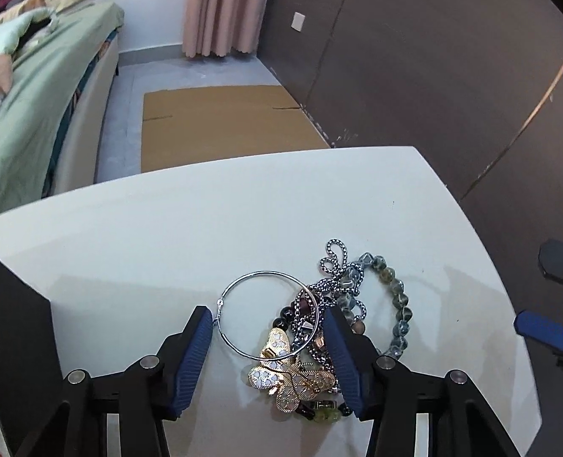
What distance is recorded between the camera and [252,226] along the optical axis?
15.7 centimetres

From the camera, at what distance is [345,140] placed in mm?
883

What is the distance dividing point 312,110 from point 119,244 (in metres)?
1.051

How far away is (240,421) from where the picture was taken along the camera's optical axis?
0.096 metres

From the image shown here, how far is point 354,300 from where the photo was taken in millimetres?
145

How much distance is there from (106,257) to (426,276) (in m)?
0.212

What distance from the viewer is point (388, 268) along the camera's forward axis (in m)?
0.160

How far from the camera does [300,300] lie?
0.440 ft

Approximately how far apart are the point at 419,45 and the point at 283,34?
2.681 ft

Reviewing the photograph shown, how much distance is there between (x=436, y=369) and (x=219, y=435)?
13.8cm

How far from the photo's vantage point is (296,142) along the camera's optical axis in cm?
94.1

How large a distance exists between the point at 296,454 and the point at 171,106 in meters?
1.141

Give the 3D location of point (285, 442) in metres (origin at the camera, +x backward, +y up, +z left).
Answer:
(-0.094, -0.103, -0.003)

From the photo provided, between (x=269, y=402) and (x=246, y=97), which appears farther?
(x=246, y=97)

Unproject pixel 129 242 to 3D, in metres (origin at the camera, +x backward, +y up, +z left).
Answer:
(-0.131, -0.007, 0.087)

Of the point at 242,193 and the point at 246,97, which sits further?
the point at 246,97

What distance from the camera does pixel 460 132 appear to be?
0.481 meters

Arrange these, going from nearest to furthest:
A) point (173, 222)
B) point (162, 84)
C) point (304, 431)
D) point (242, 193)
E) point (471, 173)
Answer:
point (304, 431) → point (173, 222) → point (242, 193) → point (471, 173) → point (162, 84)

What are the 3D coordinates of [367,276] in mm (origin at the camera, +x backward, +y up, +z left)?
(-158, -30, -55)

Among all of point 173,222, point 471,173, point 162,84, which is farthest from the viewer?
point 162,84

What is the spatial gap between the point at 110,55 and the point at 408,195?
1190 millimetres

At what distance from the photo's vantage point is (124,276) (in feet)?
0.393

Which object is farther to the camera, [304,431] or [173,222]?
[173,222]
